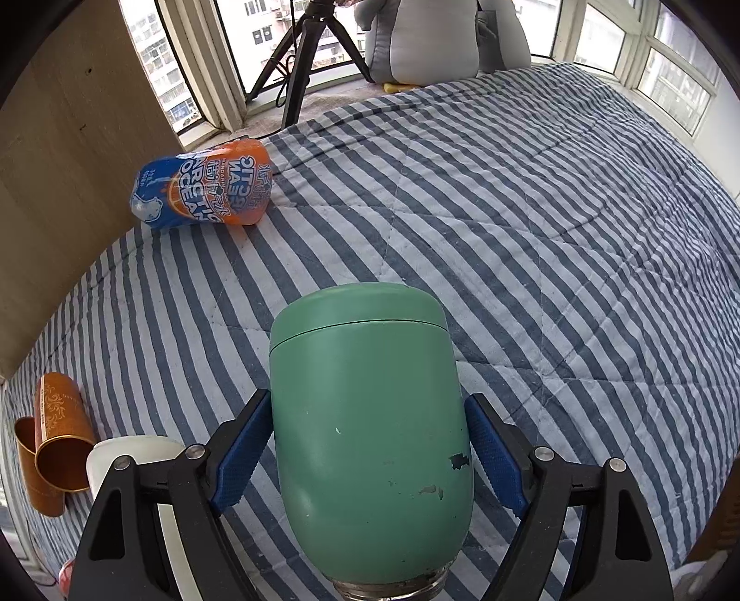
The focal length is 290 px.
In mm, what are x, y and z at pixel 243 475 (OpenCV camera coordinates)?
(-42, 53, 78)

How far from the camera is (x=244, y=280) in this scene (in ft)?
0.595

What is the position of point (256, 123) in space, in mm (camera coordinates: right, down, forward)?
(-154, -258, 297)

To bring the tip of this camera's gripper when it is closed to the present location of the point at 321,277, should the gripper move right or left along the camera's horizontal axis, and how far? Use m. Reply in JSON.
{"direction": "left", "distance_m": 0.031}

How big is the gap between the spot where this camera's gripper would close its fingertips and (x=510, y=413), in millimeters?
79

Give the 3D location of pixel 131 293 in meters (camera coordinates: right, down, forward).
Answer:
(-0.211, -0.019, 0.186)

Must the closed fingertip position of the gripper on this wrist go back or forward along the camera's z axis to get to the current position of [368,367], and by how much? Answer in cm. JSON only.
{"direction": "back", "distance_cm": 4.1}

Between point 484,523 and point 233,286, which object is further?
point 233,286

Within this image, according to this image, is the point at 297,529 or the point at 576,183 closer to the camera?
the point at 297,529

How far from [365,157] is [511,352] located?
0.646 feet

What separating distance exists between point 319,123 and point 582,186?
27.6 cm

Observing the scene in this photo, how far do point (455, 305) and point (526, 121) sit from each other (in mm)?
284

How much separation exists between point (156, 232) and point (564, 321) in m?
0.347

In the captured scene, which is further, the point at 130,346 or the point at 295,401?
the point at 130,346

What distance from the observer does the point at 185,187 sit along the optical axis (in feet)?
0.516

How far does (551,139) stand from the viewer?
0.235 metres

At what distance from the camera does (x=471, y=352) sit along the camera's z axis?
0.152 meters

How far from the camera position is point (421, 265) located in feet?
0.575

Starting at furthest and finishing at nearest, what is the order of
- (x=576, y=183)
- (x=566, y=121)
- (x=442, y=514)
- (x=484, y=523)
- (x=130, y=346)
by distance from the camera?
(x=566, y=121), (x=576, y=183), (x=130, y=346), (x=484, y=523), (x=442, y=514)

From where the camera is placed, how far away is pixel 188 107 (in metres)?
0.260

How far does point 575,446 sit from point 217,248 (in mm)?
282

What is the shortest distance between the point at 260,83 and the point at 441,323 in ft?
1.312

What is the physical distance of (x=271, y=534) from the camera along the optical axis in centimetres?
11.7

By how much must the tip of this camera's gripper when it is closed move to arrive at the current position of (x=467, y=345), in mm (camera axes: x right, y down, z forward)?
(55, -18, 24)

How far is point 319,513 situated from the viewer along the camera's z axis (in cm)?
7.7

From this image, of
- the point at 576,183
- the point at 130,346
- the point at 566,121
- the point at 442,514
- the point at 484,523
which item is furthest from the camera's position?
the point at 566,121

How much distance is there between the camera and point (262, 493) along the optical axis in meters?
0.127
